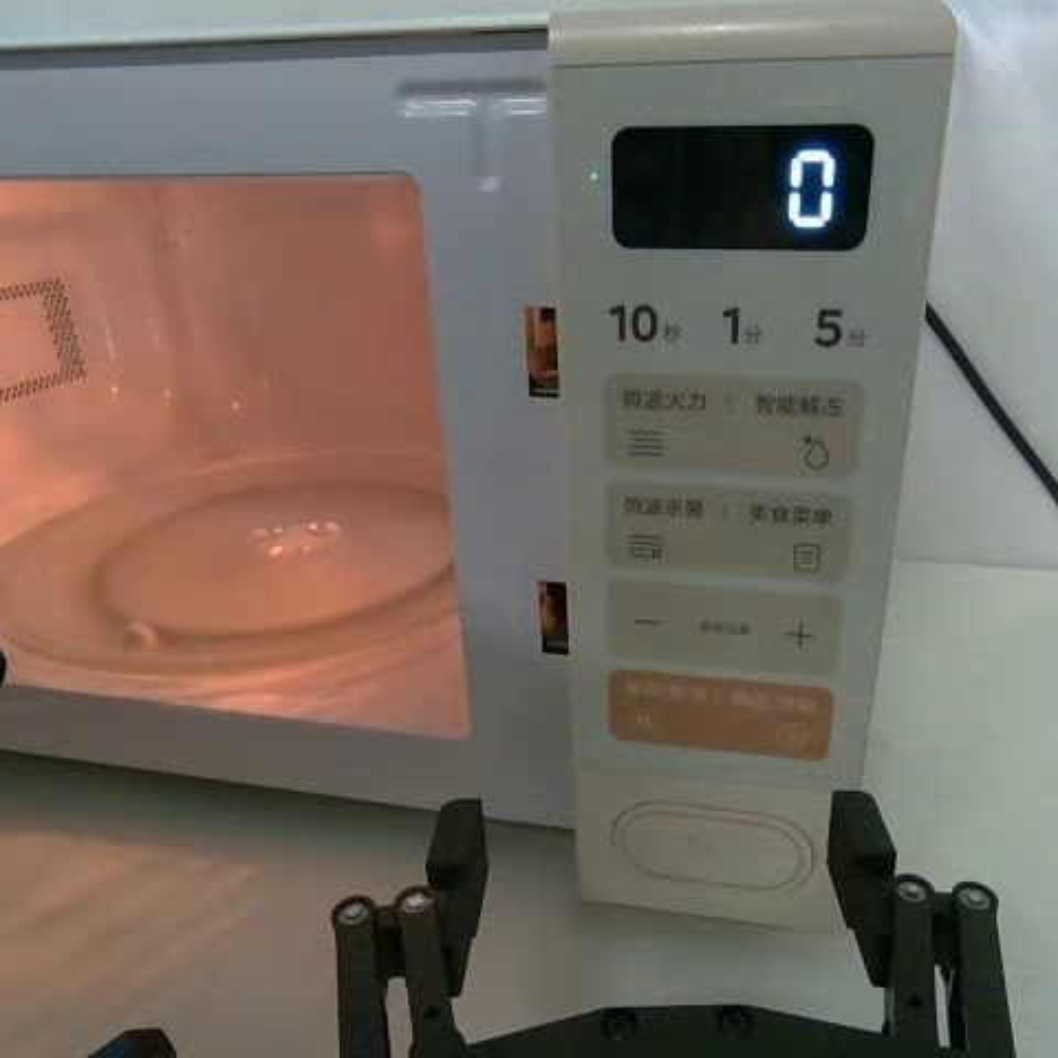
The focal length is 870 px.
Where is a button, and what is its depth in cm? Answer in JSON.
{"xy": [684, 843], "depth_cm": 24.6}
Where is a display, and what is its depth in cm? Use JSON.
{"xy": [721, 186], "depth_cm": 17.4}
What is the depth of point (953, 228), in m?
0.43
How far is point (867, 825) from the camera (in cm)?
16.1
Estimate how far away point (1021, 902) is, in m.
0.28
